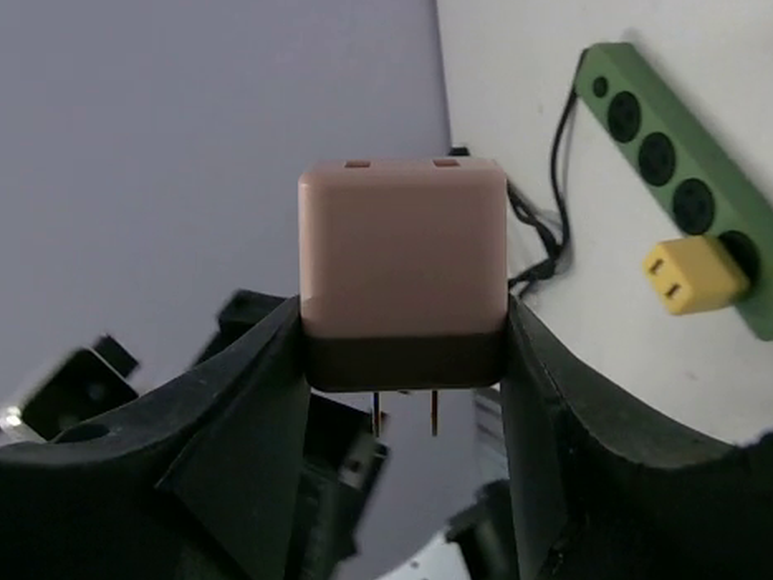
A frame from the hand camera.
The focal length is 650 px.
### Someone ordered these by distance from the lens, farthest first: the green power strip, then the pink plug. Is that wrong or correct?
correct

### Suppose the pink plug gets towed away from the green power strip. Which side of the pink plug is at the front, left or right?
left

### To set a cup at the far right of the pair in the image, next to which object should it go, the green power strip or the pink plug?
the green power strip

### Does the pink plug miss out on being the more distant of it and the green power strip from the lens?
yes

